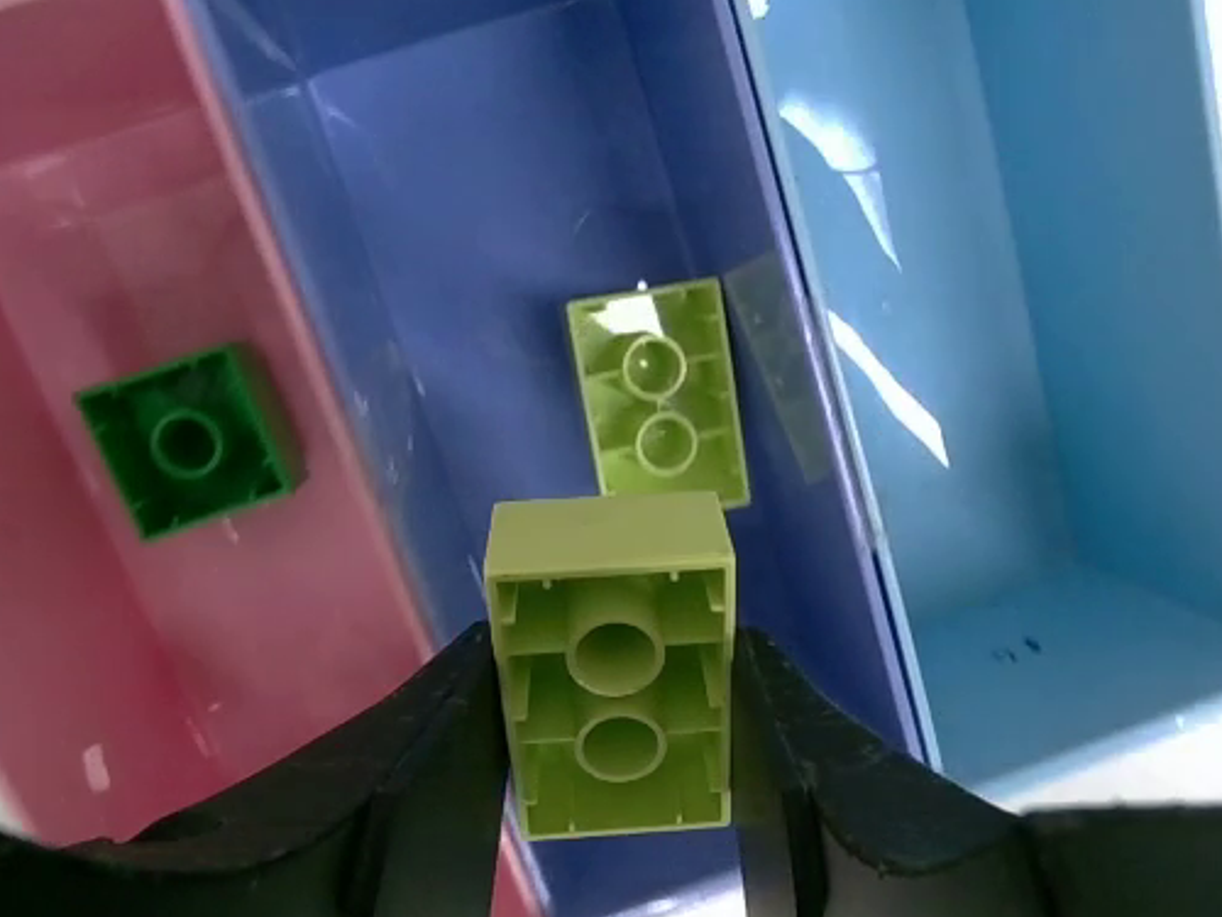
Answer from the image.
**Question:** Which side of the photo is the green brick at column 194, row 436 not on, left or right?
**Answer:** right

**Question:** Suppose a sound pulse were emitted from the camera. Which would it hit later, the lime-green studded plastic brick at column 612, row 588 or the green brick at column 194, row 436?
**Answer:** the green brick

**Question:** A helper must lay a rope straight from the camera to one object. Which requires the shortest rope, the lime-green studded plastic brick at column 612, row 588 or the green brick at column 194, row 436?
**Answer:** the lime-green studded plastic brick

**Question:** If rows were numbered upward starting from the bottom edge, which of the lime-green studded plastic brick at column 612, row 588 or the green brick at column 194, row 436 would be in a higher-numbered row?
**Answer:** the green brick

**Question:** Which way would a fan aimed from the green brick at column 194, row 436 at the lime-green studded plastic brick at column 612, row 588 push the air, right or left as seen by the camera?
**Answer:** right

